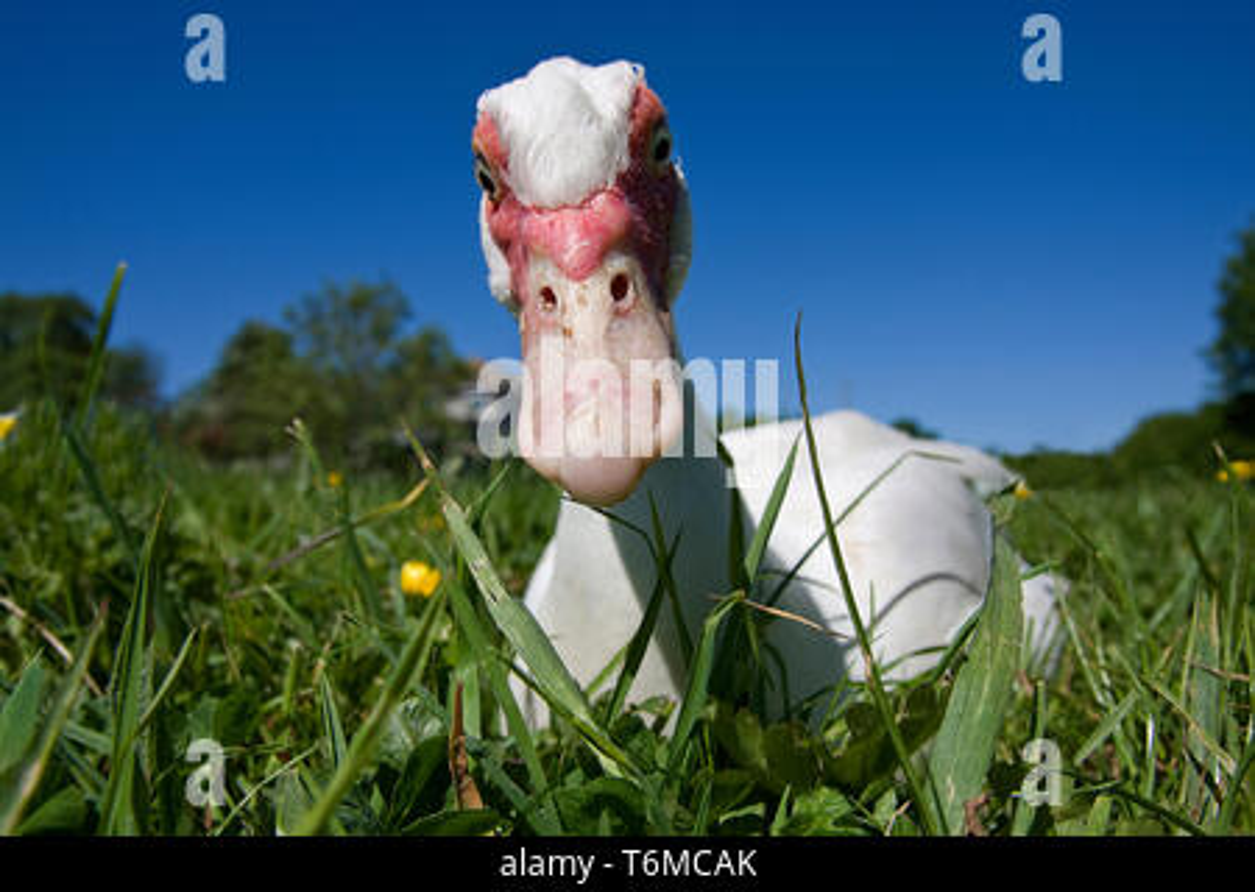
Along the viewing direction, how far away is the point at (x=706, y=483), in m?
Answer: 0.410
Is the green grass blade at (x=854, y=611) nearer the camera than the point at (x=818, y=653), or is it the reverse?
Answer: green grass blade at (x=854, y=611)
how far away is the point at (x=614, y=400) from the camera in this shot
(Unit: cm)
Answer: 33.5
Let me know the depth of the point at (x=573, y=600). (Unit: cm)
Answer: 41.8
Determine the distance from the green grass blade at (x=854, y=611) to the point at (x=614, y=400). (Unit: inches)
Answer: 3.5
